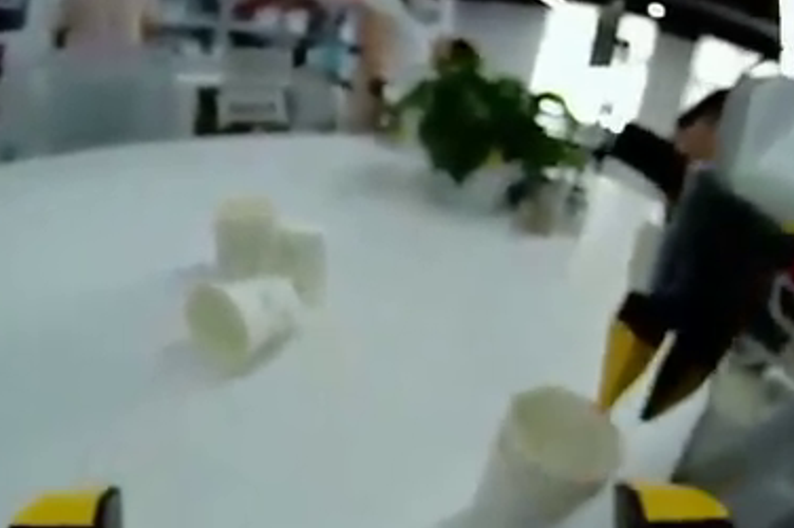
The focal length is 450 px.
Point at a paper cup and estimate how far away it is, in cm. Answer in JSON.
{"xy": [241, 317], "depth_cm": 34.8}
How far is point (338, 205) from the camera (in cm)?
76.1
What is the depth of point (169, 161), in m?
0.883
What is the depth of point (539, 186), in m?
0.811
